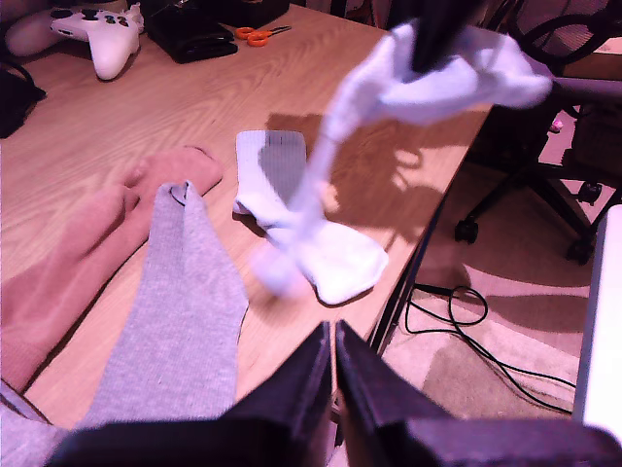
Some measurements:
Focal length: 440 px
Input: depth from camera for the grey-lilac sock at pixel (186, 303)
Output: Roughly 31.2cm
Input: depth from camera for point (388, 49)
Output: Roughly 24.0cm
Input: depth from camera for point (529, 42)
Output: Roughly 119.7cm
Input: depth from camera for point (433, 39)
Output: Roughly 23.4cm
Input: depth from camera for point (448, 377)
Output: Roughly 113.0cm
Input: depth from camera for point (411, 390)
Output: Roughly 8.9cm
